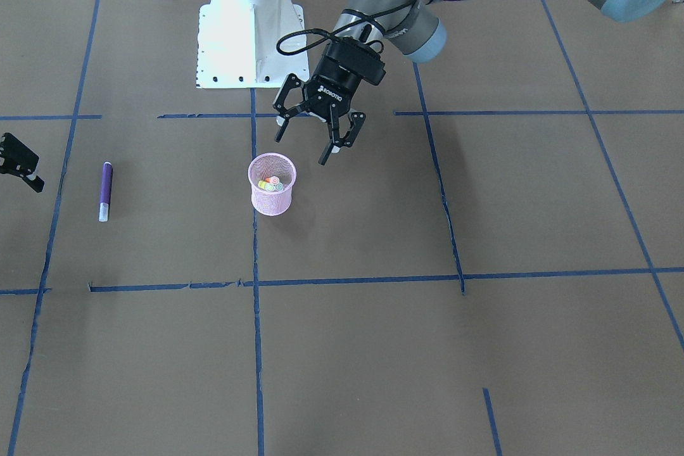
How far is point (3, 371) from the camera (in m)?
0.752
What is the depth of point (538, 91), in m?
1.066
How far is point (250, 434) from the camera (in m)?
0.727
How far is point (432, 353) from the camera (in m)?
0.794
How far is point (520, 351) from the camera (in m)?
0.804
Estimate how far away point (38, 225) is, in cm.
86.4
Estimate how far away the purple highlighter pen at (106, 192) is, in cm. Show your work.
Physical size ≈ 12.8 cm
Edge pixels: (104, 221), (108, 162)
Apparent size = √((108 − 104)² + (221 − 162)²) = 59 px
Focal length ≈ 440 px
Depth = focal length × physical size ÷ apparent size = 440 × 12.8 ÷ 59 = 95.5 cm
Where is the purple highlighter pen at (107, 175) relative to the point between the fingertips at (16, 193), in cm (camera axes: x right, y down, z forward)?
6.1, -5.5, 20.7
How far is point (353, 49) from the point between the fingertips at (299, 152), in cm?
18.3
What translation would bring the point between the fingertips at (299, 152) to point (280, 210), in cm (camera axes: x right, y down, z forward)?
-3.2, 8.7, 17.2
